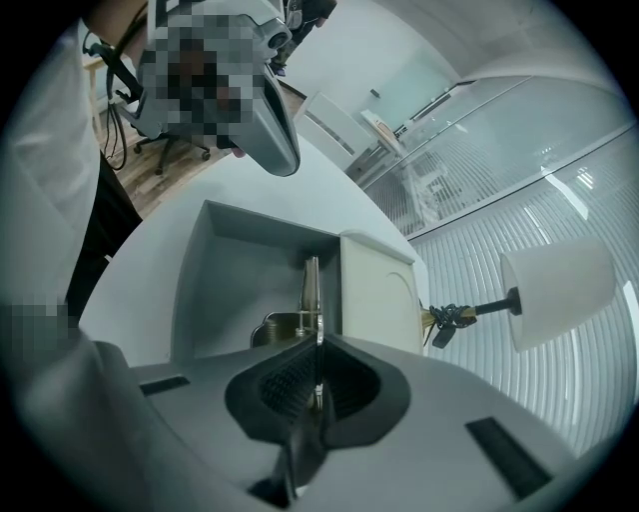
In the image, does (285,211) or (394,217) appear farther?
(394,217)

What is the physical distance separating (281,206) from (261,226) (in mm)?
88

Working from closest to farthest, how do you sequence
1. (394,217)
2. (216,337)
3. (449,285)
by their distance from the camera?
(216,337), (449,285), (394,217)

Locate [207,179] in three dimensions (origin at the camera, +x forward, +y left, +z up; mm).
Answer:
(159, 152, 102)

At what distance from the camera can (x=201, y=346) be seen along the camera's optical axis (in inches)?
4.45

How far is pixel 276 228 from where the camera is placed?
0.145m

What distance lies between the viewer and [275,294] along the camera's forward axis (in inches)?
6.80

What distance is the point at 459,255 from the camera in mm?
418

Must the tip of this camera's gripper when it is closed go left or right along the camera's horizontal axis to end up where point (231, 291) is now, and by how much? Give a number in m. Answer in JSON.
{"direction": "left", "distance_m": 0.091}

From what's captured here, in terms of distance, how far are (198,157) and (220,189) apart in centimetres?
134.8

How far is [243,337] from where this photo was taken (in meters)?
0.139

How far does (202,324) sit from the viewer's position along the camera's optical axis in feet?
0.394

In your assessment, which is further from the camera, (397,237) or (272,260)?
(397,237)

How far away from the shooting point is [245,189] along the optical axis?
7.46 inches

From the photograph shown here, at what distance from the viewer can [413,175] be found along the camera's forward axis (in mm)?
1024

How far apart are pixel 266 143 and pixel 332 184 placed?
23.7 centimetres

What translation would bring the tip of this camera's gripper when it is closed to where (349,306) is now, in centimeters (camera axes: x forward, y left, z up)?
(2.2, -3.2, 0.8)

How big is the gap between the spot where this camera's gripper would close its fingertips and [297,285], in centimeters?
9.0

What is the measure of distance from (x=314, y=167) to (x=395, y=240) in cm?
27.9

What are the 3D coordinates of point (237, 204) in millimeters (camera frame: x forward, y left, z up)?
(177, 111, 68)

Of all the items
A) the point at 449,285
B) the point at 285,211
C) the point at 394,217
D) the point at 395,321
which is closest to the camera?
the point at 395,321

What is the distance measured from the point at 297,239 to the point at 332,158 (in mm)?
710

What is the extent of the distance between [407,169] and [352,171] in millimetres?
976

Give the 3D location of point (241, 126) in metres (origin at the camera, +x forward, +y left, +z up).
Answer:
(0.074, 0.053, 0.085)

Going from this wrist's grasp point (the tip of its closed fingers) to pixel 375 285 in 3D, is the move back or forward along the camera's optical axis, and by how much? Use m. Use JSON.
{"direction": "forward", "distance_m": 0.048}

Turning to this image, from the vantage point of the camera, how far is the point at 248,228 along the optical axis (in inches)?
5.59

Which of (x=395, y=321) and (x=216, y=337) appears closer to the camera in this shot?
(x=216, y=337)
